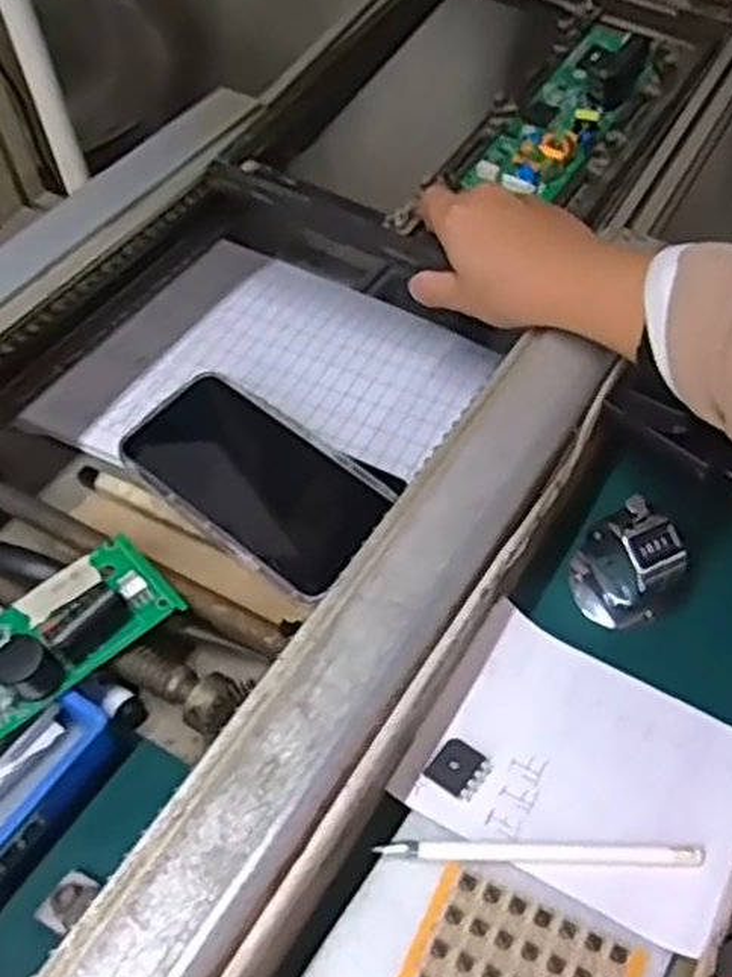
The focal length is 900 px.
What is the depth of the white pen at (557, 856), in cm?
37.4
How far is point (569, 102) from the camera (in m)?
0.59
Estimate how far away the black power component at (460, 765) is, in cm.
38.7
